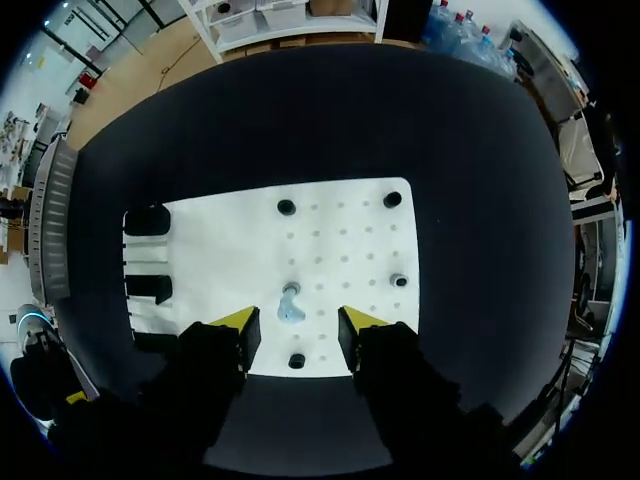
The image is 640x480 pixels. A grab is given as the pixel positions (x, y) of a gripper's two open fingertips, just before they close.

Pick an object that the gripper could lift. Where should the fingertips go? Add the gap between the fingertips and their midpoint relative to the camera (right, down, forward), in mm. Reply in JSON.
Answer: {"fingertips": [[269, 296], [323, 300]], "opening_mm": 39, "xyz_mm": [-8, 47, 146]}

